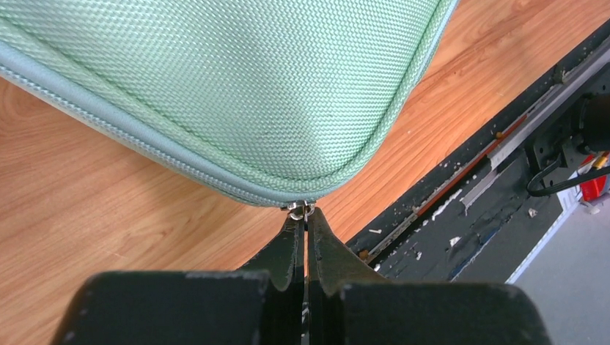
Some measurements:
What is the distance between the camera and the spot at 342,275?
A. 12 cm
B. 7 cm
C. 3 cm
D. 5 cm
B. 7 cm
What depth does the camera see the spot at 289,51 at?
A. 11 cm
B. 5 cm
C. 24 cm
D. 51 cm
A. 11 cm
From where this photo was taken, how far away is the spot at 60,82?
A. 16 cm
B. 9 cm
B. 9 cm
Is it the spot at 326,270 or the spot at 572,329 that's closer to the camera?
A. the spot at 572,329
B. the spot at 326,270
B. the spot at 326,270
